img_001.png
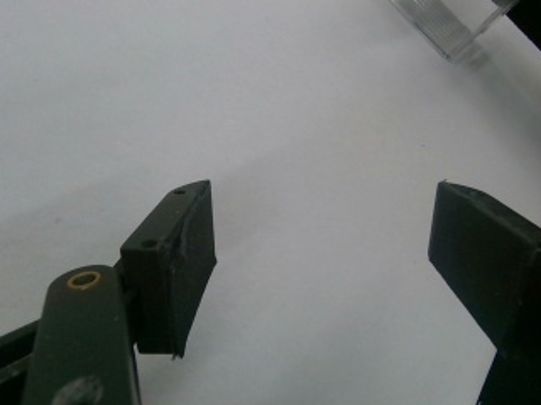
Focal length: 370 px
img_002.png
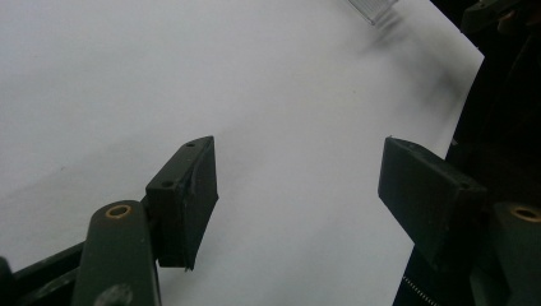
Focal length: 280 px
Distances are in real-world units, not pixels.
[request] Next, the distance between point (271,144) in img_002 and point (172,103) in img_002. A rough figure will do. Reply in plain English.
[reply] Straight line: 69 millimeters.
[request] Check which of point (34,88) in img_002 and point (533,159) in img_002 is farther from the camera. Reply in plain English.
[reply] Farther: point (533,159) in img_002
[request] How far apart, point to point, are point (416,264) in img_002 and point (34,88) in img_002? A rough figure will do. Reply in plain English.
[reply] Just about 271 millimeters.
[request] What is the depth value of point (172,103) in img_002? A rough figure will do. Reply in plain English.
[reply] About 172 millimeters.
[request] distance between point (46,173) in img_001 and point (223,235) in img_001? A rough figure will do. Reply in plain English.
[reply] Roughly 75 millimeters in a straight line.
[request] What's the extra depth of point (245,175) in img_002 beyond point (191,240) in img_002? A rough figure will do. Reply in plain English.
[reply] That's about 97 millimeters.
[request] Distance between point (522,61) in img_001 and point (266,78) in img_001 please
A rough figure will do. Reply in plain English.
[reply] ~378 millimeters
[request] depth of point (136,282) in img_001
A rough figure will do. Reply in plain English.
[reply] About 73 millimeters from the camera.
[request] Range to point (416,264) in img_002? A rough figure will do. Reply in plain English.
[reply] 212 millimeters from the camera.
